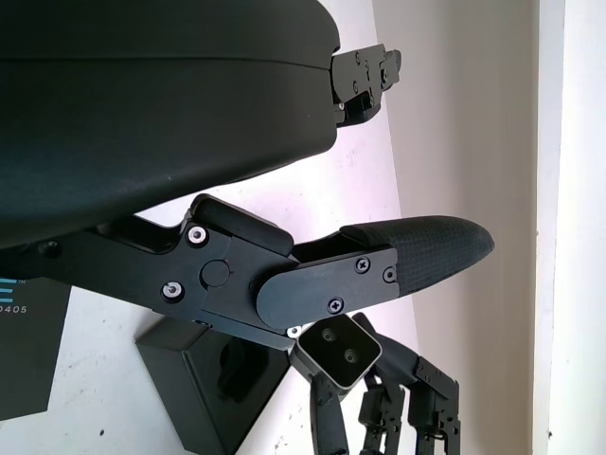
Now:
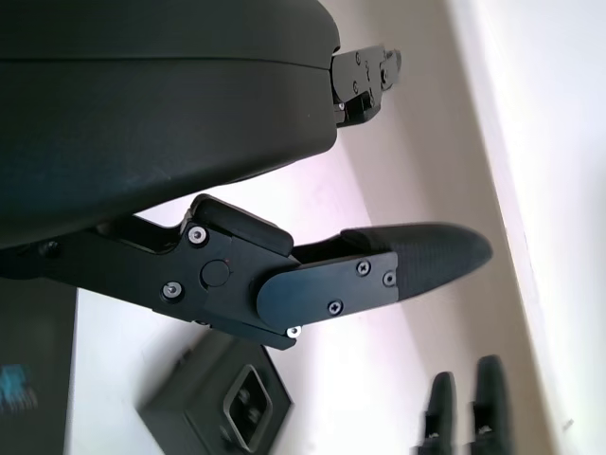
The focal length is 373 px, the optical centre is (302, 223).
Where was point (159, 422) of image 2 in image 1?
[155, 357]
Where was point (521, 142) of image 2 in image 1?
[578, 144]
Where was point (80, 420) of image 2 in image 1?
[73, 338]
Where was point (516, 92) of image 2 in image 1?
[588, 87]
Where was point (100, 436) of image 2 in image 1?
[92, 359]
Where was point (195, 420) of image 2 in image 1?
[194, 363]
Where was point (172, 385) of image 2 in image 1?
[174, 321]
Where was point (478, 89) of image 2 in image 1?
[547, 76]
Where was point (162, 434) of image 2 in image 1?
[156, 370]
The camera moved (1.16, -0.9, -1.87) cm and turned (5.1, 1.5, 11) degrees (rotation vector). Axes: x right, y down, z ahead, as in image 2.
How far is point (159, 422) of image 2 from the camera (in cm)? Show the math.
Match in image 1: (155, 357)
Lens distortion: small
With the camera's turn undone = (155, 357) rotated by (-5.1, -1.5, -11) degrees = (171, 426)
Disparity in x = 171 - 159 = 12 px
Pixels from centre = 171 - 302 = -131 px
Depth = (focal length * move right - pixels from centre * move ahead) / disparity = (373 * 1.16 - (-131) * (-1.87)) / 12 = (432.68 - 244.97) / 12 = 187.71 / 12 = 15.6 cm
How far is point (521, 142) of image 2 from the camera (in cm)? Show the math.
Match in image 1: (578, 144)
Lens distortion: small
With the camera's turn undone = (578, 144) rotated by (-5.1, -1.5, -11) degrees = (542, 131)
Disparity in x = 542 - 521 = 21 px
Pixels from centre = 542 - 302 = 240 px
Depth = (focal length * move right - pixels from centre * move ahead) / disparity = (373 * 1.16 - 240 * (-1.87)) / 21 = (432.68 - (-448.8)) / 21 = 881.48 / 21 = 42.0 cm
